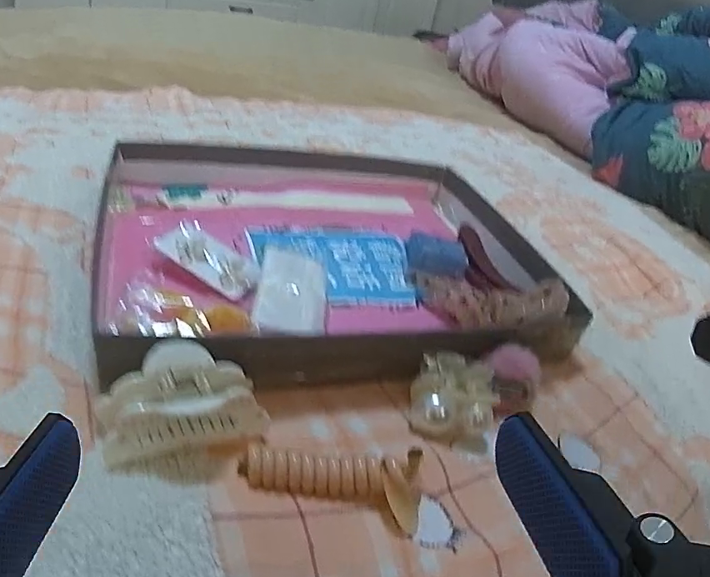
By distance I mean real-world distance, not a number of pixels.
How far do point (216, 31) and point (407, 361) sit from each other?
1.145 meters

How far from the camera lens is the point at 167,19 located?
47.03 inches

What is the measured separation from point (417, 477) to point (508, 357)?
0.319 ft

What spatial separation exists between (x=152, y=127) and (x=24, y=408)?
1.208 ft

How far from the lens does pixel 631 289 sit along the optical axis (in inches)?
17.73

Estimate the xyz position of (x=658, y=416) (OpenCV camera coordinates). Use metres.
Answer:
(0.210, 0.086, 0.300)

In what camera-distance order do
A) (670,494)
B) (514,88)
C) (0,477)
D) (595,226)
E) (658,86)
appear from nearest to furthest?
(0,477) → (670,494) → (595,226) → (658,86) → (514,88)

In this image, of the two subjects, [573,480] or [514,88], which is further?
[514,88]

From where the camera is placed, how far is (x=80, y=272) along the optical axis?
0.278 metres

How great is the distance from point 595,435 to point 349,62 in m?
1.021

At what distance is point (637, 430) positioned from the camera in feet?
0.928

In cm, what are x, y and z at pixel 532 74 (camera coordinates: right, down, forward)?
(36.6, -42.1, 92.7)

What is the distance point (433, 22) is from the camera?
280.2cm

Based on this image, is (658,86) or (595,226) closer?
(595,226)

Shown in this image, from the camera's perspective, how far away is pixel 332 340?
0.784 ft

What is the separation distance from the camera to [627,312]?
0.409 metres

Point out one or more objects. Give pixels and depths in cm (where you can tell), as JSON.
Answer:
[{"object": "pearl clip", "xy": [447, 402], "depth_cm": 24.7}, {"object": "pink pompom", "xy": [515, 373], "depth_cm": 26.9}, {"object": "orange spiral hair tie", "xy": [327, 473]}, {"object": "shallow brown box", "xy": [268, 362], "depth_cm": 23.4}]

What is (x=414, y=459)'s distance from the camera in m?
0.206
